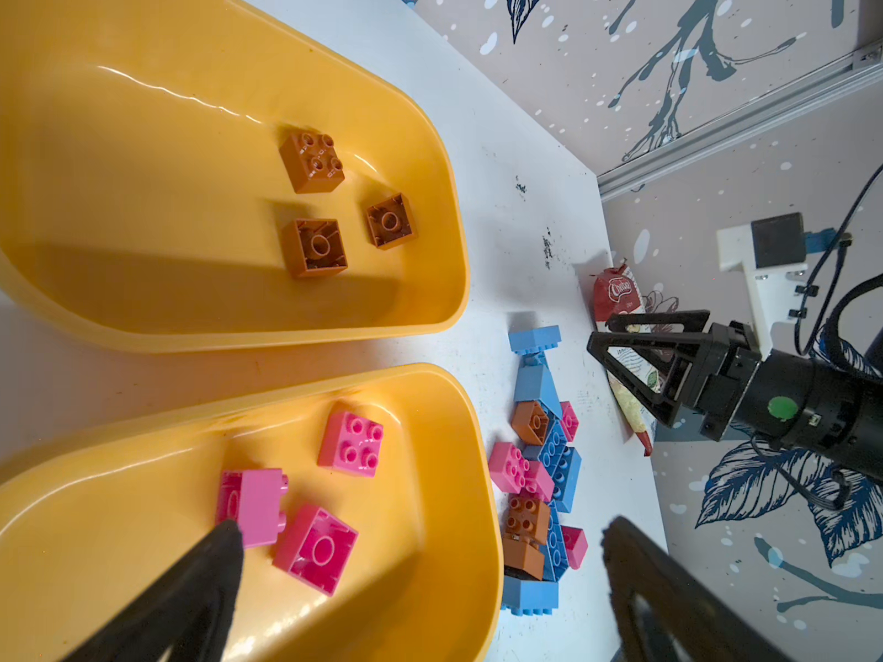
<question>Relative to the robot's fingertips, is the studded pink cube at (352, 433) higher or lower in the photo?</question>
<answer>Higher</answer>
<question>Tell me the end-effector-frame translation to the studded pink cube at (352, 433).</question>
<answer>4.2 centimeters left; 7.1 centimeters down; 11.2 centimeters forward</answer>
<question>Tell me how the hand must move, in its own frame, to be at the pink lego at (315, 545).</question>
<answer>5.6 centimeters left; 10.1 centimeters down; 6.5 centimeters forward</answer>
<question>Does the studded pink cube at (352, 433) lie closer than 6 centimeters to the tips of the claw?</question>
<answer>No</answer>
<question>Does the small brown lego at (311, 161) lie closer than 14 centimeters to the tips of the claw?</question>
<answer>No</answer>
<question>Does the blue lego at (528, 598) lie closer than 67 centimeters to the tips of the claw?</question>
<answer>Yes</answer>
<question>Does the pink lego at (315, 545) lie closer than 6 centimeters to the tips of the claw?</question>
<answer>No</answer>
